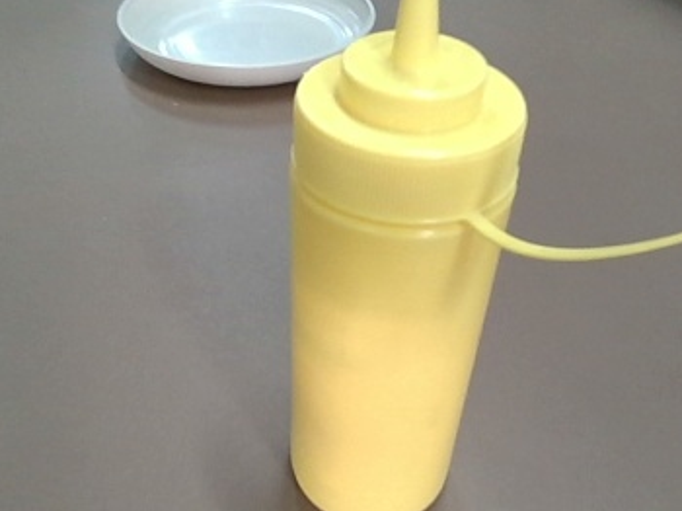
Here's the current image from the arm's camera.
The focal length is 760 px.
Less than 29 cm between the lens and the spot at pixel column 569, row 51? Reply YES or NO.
NO.
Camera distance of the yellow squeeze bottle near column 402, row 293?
Its depth is about 20.6 cm.
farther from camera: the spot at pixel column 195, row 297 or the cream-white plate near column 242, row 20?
The cream-white plate near column 242, row 20 is deeper.
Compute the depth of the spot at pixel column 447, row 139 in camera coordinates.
The camera is 18.5 cm from the spot at pixel column 447, row 139.
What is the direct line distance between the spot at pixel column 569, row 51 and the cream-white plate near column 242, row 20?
I get 26.4 cm.
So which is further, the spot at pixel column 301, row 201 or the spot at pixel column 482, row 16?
The spot at pixel column 482, row 16, it's more distant.
